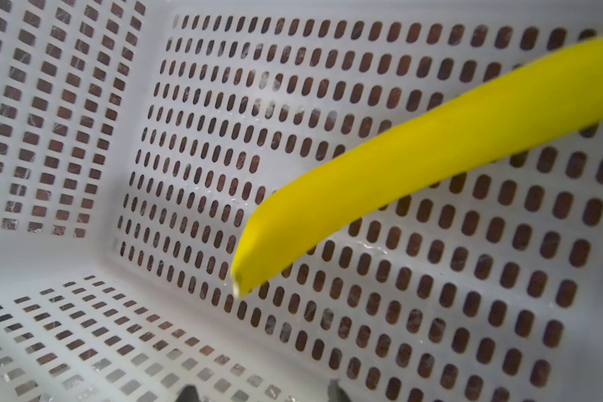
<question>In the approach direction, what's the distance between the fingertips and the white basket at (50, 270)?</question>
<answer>0.112 metres.</answer>
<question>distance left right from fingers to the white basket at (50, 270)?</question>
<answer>Left: 0.141 metres.</answer>
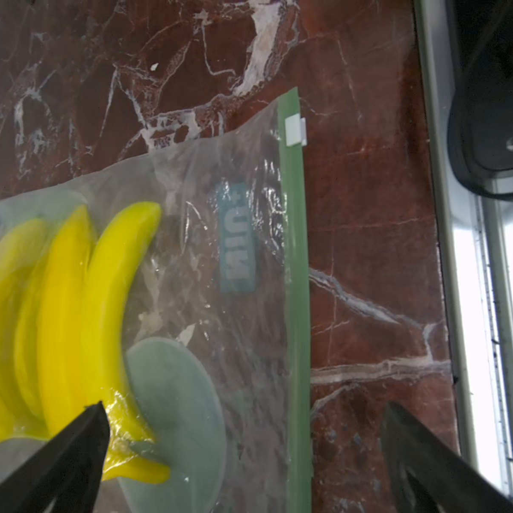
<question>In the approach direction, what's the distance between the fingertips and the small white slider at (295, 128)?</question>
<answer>0.102 metres.</answer>
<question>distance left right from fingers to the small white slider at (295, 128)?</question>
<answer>Right: 0.027 metres.</answer>
